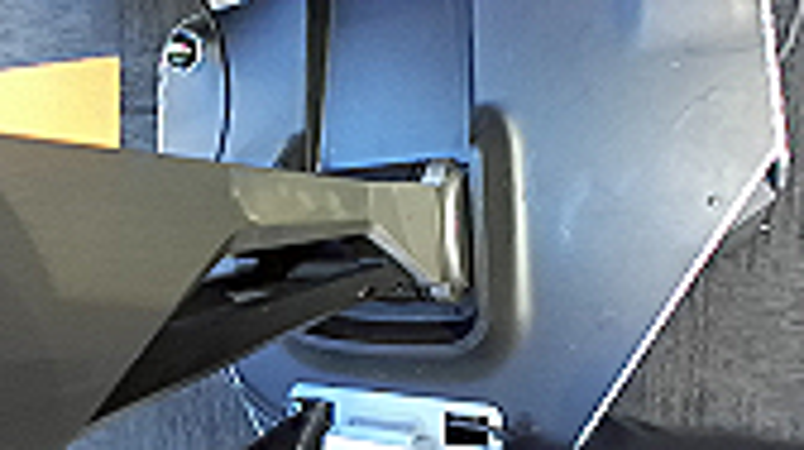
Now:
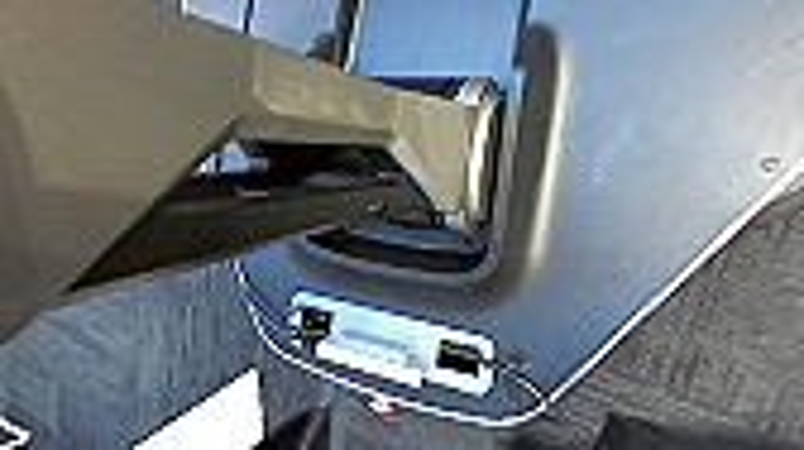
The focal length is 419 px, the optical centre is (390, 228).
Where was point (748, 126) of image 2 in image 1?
[687, 170]
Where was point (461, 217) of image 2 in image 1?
[447, 288]
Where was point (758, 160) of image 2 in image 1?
[704, 199]
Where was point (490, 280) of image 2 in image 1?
[483, 345]
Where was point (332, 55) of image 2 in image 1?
[304, 153]
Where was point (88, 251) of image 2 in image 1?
[102, 379]
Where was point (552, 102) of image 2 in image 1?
[511, 171]
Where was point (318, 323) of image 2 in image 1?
[319, 414]
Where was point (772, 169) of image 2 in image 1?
[718, 206]
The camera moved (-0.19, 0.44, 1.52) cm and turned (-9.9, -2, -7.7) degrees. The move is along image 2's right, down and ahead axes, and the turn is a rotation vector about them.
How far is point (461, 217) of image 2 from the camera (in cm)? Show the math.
Match in image 1: (447, 288)
Lens distortion: small
With the camera's turn undone = (447, 288) rotated by (9.9, 2, 7.7) degrees = (458, 224)
Shift in y = 224 − 217 = 7 px, too small to triangulate
Depth by eye ≈ 32.8 cm
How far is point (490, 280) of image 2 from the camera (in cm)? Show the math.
Match in image 1: (483, 345)
Lens distortion: small
With the camera's turn undone = (483, 345) rotated by (9.9, 2, 7.7) degrees = (484, 283)
Shift in x = 484 − 490 = -6 px, too small to triangulate
Depth by eye ≈ 39.1 cm
